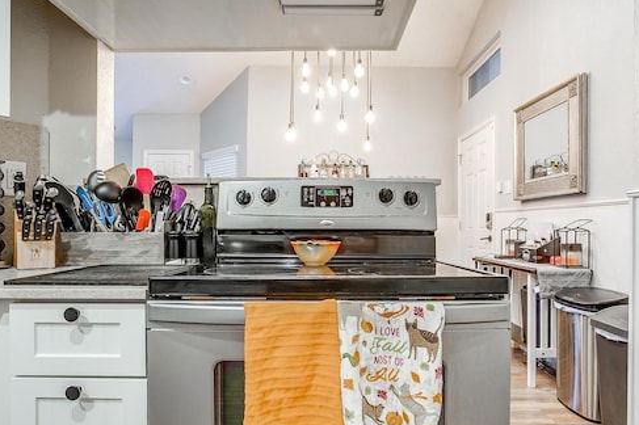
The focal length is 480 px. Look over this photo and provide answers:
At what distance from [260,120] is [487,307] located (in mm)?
5382

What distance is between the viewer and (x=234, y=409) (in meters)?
1.13

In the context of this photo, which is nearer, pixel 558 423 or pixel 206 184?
pixel 206 184

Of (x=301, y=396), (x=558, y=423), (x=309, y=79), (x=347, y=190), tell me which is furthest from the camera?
(x=309, y=79)

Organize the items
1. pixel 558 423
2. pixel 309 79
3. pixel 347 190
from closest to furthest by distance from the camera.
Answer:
pixel 347 190, pixel 558 423, pixel 309 79

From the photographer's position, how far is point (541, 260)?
3.21 meters

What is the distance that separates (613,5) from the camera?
2774 mm

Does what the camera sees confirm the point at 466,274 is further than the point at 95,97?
No

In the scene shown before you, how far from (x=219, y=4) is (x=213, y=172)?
549 centimetres

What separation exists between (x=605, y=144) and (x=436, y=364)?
2405mm

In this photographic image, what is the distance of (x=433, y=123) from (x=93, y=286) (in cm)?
554

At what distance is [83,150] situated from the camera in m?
1.93

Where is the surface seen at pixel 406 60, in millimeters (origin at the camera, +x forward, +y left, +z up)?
(6068, -1091, 1900)

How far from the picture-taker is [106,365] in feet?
3.75

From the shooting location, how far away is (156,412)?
3.69 ft

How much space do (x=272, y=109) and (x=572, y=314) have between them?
4.59 m

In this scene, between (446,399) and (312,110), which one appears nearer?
(446,399)

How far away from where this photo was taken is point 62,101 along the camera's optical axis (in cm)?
189

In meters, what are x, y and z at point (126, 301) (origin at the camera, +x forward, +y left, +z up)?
(1.15, 0.47, -0.21)

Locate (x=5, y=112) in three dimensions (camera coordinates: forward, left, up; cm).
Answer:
(150, 97, 31)

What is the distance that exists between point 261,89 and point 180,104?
1.51 m

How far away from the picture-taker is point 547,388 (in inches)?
110

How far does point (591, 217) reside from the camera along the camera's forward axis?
294 cm
